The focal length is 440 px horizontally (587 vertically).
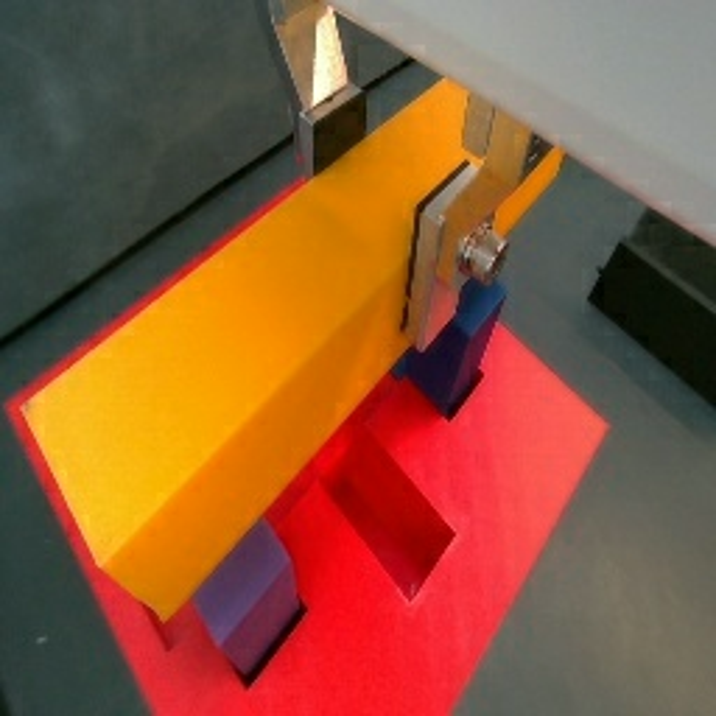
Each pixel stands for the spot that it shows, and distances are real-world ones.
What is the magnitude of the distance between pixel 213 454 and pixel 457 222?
0.225 ft

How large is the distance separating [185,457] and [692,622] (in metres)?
0.292

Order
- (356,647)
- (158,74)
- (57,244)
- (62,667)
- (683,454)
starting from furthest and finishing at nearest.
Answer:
(158,74) → (57,244) → (683,454) → (62,667) → (356,647)

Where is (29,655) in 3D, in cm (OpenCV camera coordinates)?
(-16.5, 11.4, 22.3)

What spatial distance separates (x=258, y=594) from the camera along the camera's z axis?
0.142 metres

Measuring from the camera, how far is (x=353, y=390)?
0.429 ft

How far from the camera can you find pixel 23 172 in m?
0.300

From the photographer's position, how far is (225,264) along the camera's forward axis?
11.3 centimetres

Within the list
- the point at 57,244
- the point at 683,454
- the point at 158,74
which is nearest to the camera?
the point at 683,454

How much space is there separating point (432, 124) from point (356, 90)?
3.1 cm

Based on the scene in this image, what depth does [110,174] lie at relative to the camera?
330mm

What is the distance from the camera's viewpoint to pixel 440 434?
0.231 m

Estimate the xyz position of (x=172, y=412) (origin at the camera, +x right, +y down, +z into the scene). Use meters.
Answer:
(-0.038, 0.008, 0.093)

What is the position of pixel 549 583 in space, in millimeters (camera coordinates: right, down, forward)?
(116, 97, 252)

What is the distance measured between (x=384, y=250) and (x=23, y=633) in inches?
9.74

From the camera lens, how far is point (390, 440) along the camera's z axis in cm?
22.8

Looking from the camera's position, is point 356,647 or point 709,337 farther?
point 709,337

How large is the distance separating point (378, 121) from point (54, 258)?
0.991 feet

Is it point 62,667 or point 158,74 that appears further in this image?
point 158,74

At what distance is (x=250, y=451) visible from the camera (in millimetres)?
100

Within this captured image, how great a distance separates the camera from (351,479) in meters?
0.259

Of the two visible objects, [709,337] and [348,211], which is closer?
[348,211]

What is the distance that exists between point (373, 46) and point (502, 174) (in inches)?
16.23
